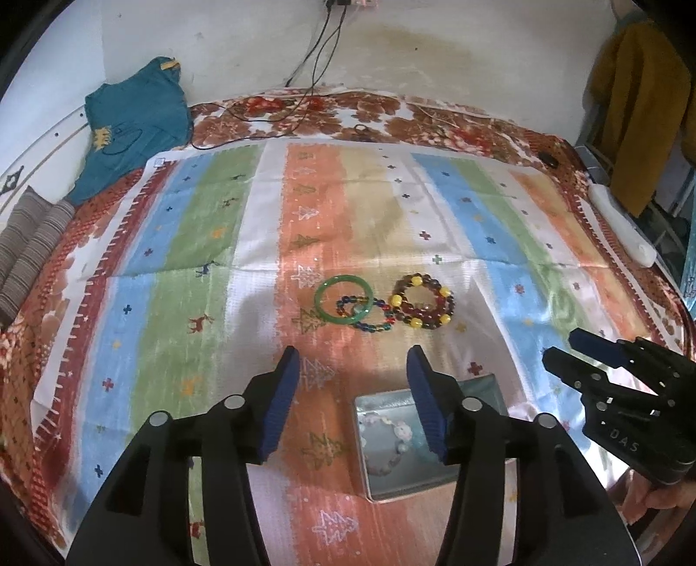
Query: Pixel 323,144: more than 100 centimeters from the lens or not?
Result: nope
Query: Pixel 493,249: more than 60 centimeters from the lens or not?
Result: nope
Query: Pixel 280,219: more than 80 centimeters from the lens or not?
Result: nope
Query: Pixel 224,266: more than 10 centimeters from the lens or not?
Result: yep
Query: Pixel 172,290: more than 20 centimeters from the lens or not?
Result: yep
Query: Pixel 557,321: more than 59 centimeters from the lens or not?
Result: nope
